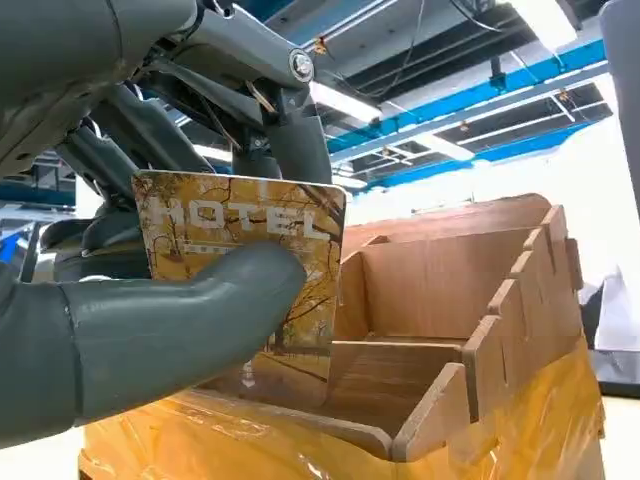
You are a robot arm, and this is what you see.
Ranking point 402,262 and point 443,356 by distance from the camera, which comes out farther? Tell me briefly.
It would be point 402,262.

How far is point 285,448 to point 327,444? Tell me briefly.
They're about 1.5 centimeters apart.

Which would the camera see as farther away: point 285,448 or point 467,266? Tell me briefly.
Point 467,266 sits farther back.

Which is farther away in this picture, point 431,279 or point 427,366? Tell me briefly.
I think point 431,279.

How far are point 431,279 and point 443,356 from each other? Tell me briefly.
They're about 10.2 centimeters apart.

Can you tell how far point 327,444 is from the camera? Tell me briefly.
Roughly 9.9 centimeters from the viewpoint.

